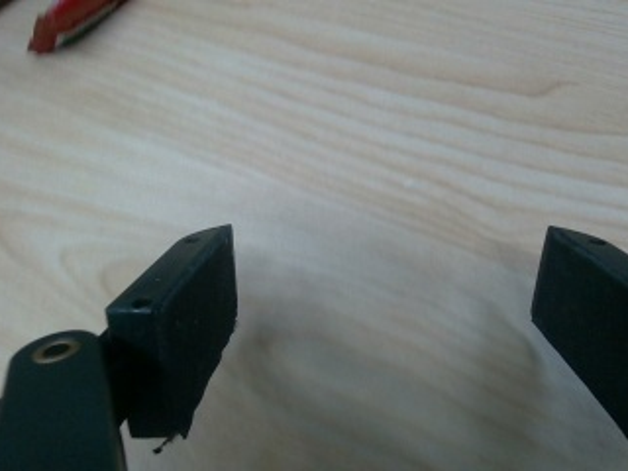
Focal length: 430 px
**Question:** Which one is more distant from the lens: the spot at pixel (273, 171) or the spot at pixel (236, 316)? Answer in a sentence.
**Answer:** The farther one is the spot at pixel (273, 171).

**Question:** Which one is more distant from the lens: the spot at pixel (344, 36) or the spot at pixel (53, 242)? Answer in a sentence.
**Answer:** The farther one is the spot at pixel (344, 36).

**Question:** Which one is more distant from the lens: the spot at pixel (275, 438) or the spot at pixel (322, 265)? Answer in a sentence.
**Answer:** The farther one is the spot at pixel (322, 265).

